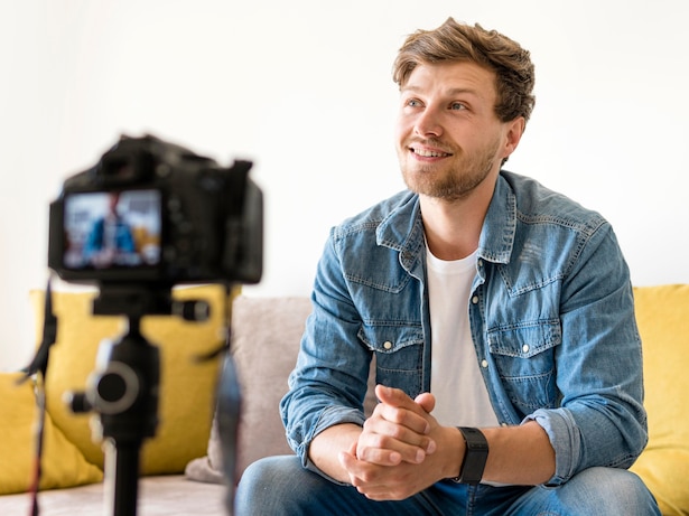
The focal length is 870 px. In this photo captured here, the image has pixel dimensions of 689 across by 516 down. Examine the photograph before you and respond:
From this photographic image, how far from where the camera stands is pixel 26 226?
9.44 ft

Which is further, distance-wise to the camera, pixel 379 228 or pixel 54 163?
pixel 54 163

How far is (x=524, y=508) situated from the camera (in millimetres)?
1412

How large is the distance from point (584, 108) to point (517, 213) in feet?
2.02

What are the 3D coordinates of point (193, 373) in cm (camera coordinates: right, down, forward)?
(-38, 29, 221)

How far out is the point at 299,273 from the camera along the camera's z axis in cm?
252

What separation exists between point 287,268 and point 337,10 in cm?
76

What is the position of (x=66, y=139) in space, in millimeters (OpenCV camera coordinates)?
(-960, -410, 3003)

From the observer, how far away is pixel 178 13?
9.20 feet

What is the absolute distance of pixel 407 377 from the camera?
1.59 m

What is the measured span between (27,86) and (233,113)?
0.74m

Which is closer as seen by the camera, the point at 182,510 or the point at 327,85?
the point at 182,510

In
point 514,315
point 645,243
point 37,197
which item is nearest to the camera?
point 514,315

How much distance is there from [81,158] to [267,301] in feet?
3.79

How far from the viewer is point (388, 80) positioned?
2.40 m

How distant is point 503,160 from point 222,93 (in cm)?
120

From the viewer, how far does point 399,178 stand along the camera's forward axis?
2358 mm

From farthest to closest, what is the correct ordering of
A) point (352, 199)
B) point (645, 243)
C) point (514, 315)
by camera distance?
1. point (352, 199)
2. point (645, 243)
3. point (514, 315)

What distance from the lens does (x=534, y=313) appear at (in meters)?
1.50

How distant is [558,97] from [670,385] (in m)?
0.79

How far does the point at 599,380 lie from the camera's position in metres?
1.40

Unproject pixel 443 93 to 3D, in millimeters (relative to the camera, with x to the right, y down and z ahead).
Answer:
(186, -311, 1642)

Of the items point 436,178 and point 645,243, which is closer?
point 436,178
